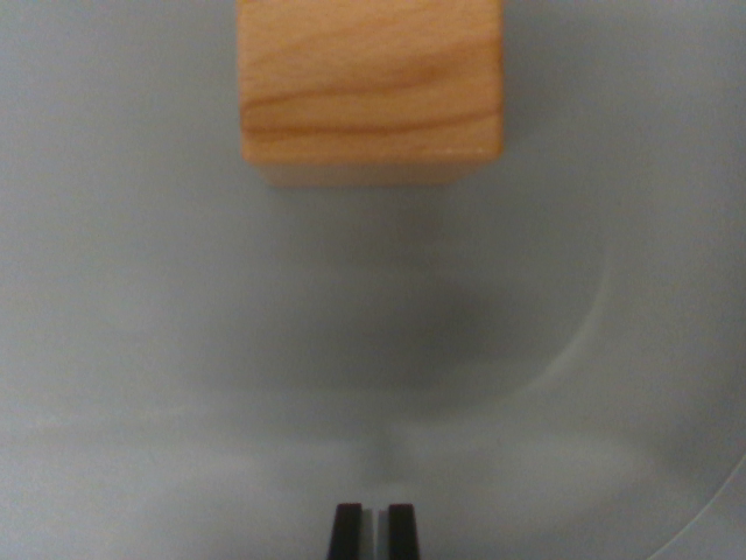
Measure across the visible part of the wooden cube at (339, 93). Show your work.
True span ≈ 4.4 cm
Edges: (239, 93), (504, 93)
Span in pixels = 504 − 239 = 265 px
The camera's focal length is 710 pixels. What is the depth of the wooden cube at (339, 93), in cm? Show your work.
Depth = focal length × true span / span in pixels = 710 × 4.4 / 265 = 11.8 cm
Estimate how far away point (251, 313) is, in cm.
16.2
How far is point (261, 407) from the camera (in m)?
0.16
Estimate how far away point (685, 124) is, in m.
0.17
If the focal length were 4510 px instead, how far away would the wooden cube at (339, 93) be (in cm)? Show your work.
Depth = focal length × true span / span in pixels = 4510 × 4.4 / 265 = 74.9 cm
